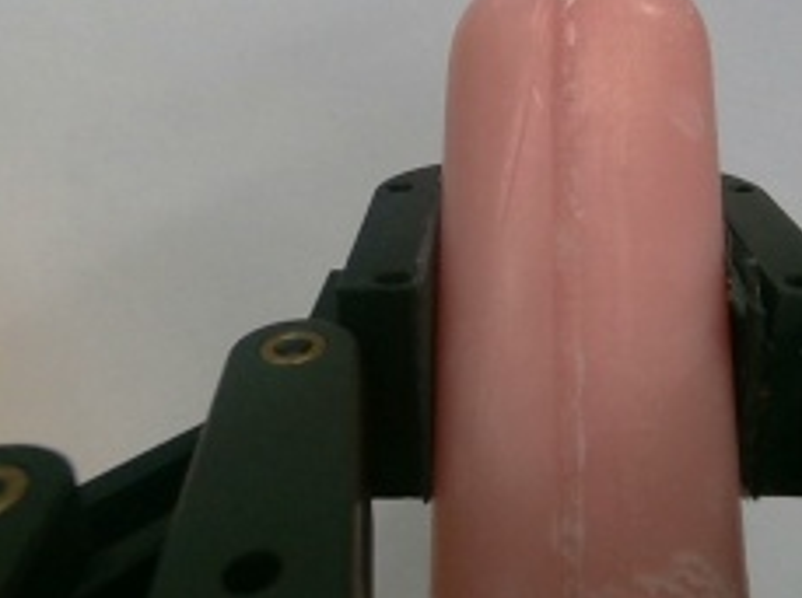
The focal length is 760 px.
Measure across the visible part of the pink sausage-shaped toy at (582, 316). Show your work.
Actual span ≈ 3.1 cm
Edge pixels: (439, 316), (723, 316)
Span in the image = 723 - 439 = 284 px
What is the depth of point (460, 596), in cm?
7.6
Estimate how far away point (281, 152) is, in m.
0.21
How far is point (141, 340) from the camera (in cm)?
18.3
